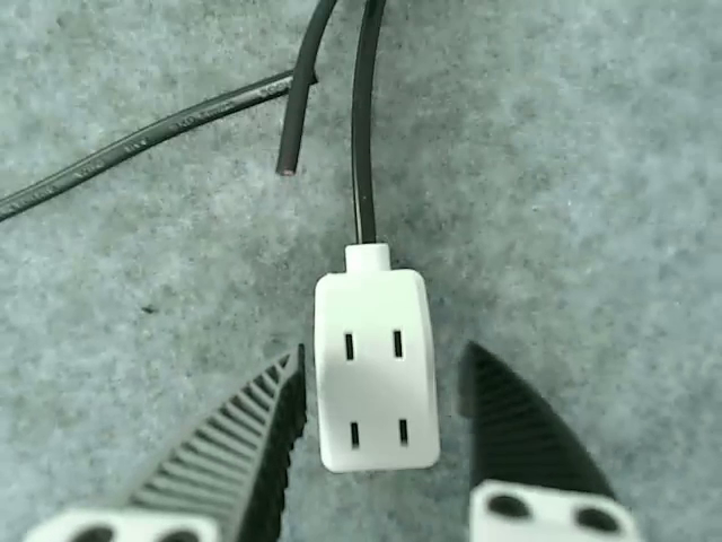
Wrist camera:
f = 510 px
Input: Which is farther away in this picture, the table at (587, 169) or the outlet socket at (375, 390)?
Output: Comparing the outlet socket at (375, 390) and the table at (587, 169), the more distant object is the table.
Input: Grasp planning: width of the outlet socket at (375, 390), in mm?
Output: The real-world width of the outlet socket at (375, 390) is close to 30 mm.
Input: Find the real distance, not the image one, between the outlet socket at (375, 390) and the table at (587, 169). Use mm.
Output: The actual distance between the outlet socket at (375, 390) and the table at (587, 169) is close to 91 mm.
